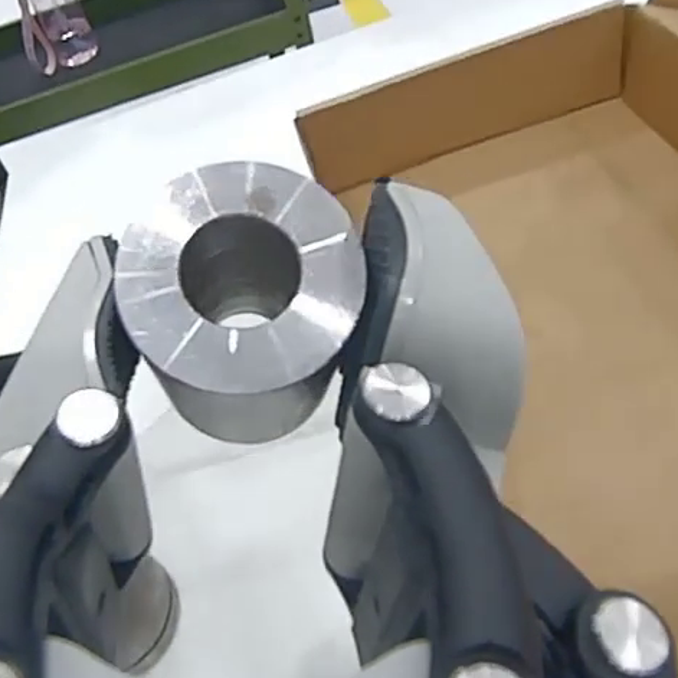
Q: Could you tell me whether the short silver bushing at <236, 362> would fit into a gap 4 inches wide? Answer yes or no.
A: yes
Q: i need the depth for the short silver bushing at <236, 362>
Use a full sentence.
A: The range from the camera to the short silver bushing at <236, 362> is 0.101 meters.
